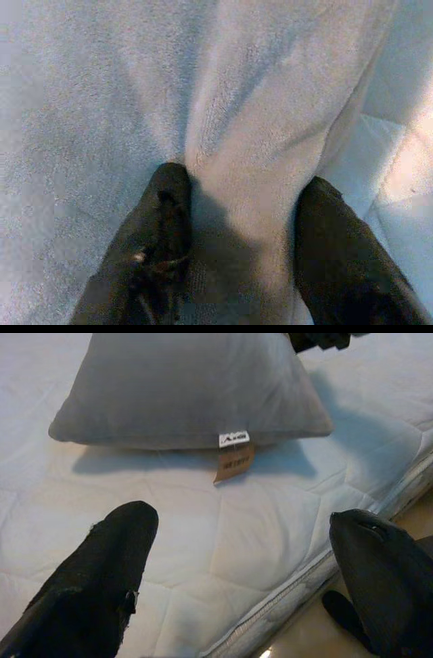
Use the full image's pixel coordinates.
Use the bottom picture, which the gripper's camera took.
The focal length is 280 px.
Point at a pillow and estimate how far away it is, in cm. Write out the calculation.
Position in the image: (190, 388)
Opposite edges: (70, 391), (315, 391)
Size in pixels = 315 − 70 = 245 px
Physical size ≈ 22.5 cm
Distance = focal length × physical size / size in pixels = 280 × 22.5 / 245 = 25.7 cm
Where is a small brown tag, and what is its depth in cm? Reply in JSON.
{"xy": [233, 458], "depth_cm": 28.5}
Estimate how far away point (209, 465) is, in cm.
31.7
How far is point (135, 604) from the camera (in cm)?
7.8
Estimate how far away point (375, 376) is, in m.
0.380
